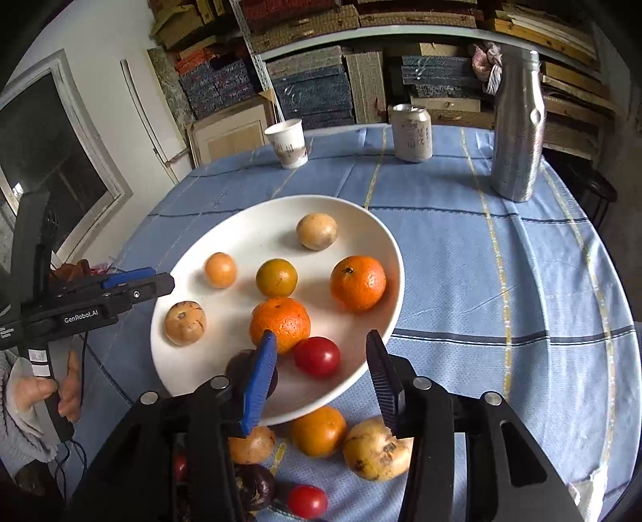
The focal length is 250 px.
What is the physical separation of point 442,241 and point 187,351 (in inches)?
11.17

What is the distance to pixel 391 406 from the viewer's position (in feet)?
0.237

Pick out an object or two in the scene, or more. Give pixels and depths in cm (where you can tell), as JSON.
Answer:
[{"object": "can", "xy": [412, 132], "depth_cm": 31.2}, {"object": "yellowish fruit", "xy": [374, 448], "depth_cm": 10.9}, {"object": "striped fruit", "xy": [185, 323], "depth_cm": 19.8}, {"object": "paper cup", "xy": [288, 143], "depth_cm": 39.9}, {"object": "silver bottle", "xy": [515, 124]}, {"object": "red tomato", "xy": [317, 356], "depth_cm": 15.5}]

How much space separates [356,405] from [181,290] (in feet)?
0.735

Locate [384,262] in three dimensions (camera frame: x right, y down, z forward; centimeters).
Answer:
(5.2, -1.0, 20.4)

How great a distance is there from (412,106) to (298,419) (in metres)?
0.429

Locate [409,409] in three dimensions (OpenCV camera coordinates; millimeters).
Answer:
(29, 45, 70)

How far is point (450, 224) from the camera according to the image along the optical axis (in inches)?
9.87

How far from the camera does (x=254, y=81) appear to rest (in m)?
1.035

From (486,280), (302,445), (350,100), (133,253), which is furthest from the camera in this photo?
(350,100)

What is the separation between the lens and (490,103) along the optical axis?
755 millimetres

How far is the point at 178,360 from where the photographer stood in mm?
195

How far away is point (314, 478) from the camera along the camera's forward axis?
0.131 m

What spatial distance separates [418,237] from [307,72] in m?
1.192

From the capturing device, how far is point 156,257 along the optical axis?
14.39 inches

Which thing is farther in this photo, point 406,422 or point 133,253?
point 133,253

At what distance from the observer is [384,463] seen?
0.103m

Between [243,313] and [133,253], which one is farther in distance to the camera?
[133,253]
